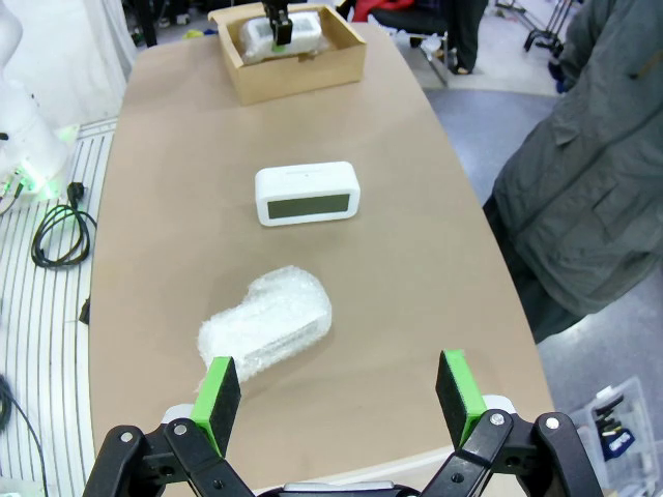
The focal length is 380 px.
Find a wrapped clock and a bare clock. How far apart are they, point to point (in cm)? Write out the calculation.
Wrapped clock: pixel (267, 324), depth ≈ 37.7 cm
Bare clock: pixel (308, 193), depth ≈ 47.0 cm
Gap across the image ≈ 15.3 cm
Depth gap = 47.0 − 37.7 = 9.3 cm
Total distance = √(gap across the image² + depth gap²) = √(15.3² + 9.3²) = 17.9 cm
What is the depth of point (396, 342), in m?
0.458
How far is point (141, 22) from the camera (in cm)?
164.2
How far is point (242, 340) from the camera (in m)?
0.366
